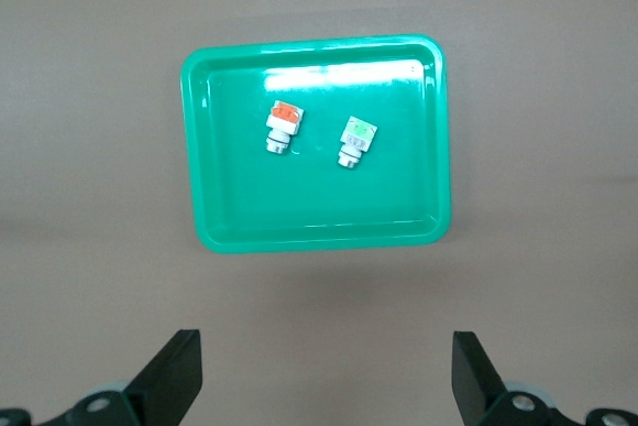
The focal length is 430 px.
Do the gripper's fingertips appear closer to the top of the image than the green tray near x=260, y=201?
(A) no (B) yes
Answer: A
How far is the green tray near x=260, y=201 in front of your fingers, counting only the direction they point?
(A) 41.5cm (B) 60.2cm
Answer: A
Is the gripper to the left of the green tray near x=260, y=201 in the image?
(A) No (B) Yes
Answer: A
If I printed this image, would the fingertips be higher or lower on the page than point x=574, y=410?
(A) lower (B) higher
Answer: B
